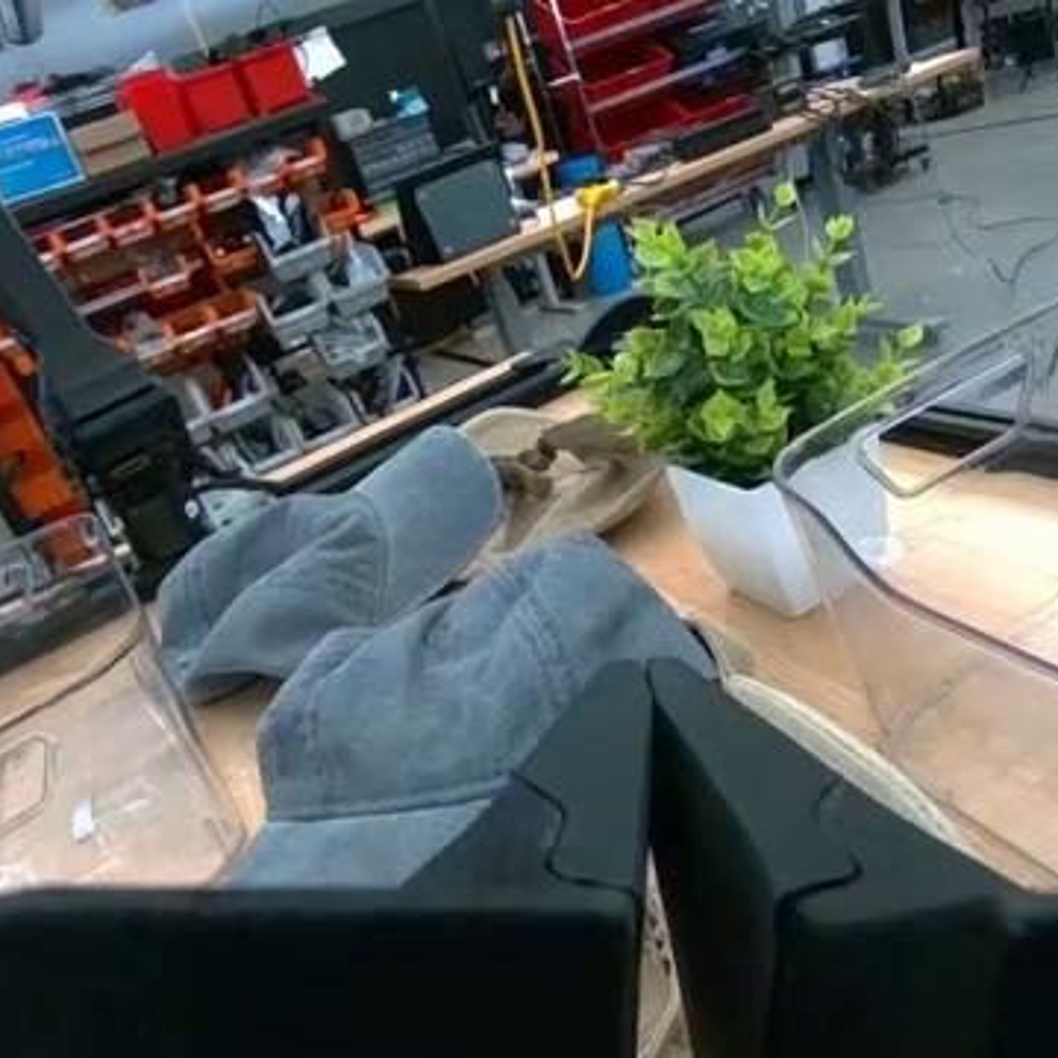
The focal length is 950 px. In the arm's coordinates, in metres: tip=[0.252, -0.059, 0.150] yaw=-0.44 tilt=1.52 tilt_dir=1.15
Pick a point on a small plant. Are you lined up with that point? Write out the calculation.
Small plant: at (730, 371)
Spot straight below the gripper: below the picture
Error right in the picture: about 0.047 m
Error up in the picture: about 0.249 m
Picture right, in the arm's axes = (cos(yaw), sin(yaw)) = (cos(-0.44), sin(-0.44)) = (0.905, -0.426)
Picture up, in the arm's axes = (-sin(yaw), cos(yaw)) = (0.426, 0.905)
Move = error right * picture right + error up * picture up = 0.047 * (0.905, -0.426) + 0.249 * (0.426, 0.905) = (0.149, 0.205) m
Goal = tip + move = (0.252, -0.059) + (0.149, 0.205) = (0.401, 0.146) m
Distance to move = sqrt(0.149^2 + 0.205^2) = 0.253 m
Lined up (within 0.02 m)? 0.253 >= 0.02, so no
